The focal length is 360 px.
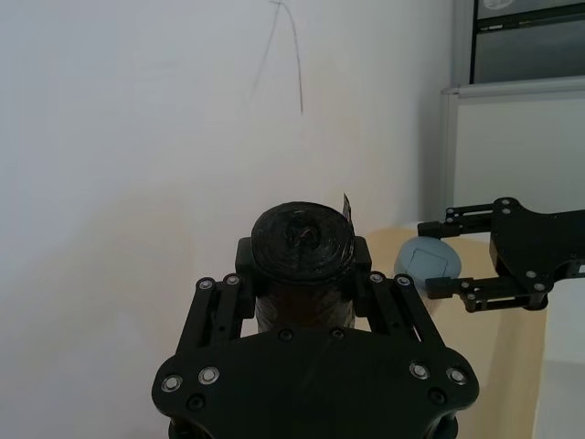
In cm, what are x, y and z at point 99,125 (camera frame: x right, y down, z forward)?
(-11.8, -5.8, 21.9)

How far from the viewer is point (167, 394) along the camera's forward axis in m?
0.10

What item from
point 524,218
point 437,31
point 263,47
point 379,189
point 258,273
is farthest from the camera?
point 437,31

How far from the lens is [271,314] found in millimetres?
162

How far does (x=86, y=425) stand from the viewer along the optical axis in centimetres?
23.7

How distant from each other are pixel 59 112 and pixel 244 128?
0.15 meters

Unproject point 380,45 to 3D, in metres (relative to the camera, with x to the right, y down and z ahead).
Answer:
(0.130, -0.255, 0.520)

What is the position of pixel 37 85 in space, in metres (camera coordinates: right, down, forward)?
(-0.134, -0.071, 0.187)

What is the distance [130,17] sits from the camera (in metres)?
0.21

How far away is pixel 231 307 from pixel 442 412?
0.273ft

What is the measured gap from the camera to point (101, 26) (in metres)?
0.20

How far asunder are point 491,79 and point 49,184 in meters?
1.01

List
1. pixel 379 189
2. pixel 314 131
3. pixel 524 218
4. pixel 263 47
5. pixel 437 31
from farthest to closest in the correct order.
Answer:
1. pixel 437 31
2. pixel 379 189
3. pixel 314 131
4. pixel 263 47
5. pixel 524 218

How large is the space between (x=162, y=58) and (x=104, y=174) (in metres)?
0.09

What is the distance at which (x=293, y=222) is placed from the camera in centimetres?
16.5

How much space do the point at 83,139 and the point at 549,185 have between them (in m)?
0.78

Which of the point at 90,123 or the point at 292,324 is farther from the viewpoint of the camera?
the point at 90,123

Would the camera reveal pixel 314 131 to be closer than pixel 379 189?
Yes

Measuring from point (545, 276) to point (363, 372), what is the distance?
0.613 feet

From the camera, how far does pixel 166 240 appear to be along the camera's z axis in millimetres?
278

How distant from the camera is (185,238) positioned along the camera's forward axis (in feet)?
0.97

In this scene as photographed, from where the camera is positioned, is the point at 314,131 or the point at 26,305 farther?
the point at 314,131

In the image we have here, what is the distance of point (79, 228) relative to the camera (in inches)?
8.65
